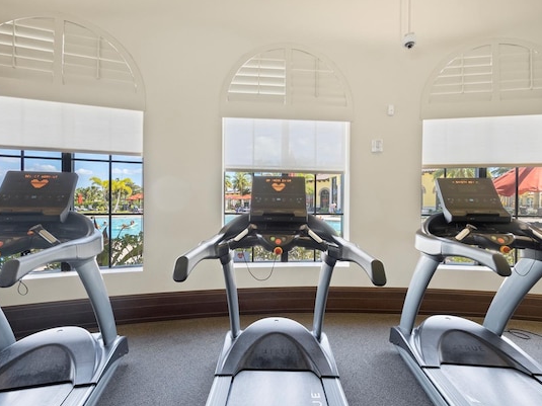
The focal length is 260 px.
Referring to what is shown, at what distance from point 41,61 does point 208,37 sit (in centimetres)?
163

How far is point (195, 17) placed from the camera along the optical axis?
2.76 metres

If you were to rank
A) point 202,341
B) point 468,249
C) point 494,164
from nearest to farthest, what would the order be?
point 468,249 < point 202,341 < point 494,164

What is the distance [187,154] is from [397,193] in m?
2.40

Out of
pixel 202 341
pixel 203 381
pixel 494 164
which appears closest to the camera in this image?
pixel 203 381

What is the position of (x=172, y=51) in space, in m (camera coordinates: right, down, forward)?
(-1.05, -1.63, 2.77)

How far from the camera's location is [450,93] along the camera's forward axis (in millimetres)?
2948

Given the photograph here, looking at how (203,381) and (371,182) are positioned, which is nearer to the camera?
(203,381)

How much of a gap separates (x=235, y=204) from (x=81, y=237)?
1.55 metres

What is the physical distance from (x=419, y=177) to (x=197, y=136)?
2.56m

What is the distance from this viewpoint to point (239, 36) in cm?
286

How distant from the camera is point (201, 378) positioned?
1.89m

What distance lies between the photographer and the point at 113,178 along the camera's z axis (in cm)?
284

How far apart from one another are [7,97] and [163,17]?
169 centimetres

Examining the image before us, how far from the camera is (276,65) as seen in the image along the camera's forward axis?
2924 millimetres

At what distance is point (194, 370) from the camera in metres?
1.98

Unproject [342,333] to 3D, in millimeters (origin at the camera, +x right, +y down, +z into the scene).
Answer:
(706, 1282, 2530)

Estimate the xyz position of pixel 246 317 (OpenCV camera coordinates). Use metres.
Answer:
(-0.27, 1.27, 2.86)

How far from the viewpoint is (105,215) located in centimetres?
282

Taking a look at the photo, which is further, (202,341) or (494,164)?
(494,164)

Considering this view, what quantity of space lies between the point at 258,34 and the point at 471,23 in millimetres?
2360

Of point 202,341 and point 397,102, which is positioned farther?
point 397,102

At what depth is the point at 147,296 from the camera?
108 inches
